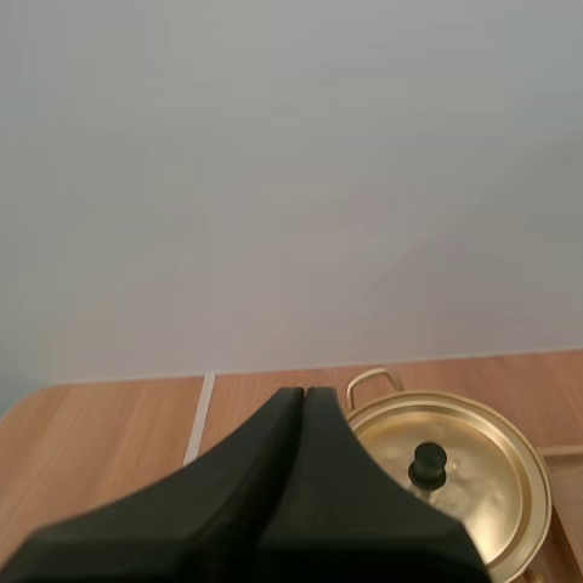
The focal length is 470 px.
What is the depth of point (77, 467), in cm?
44.7
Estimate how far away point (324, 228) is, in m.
0.446
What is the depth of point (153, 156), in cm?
39.5
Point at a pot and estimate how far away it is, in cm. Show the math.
Location: (470, 480)
Edges: (394, 393), (543, 542)
Size in the image = sqrt((543 - 394)**2 + (542 - 393)**2) = 211 px
Actual size ~ 15.7 cm
Depth = focal length * actual size / size in the image = 470 * 15.7 / 211 = 35.0 cm
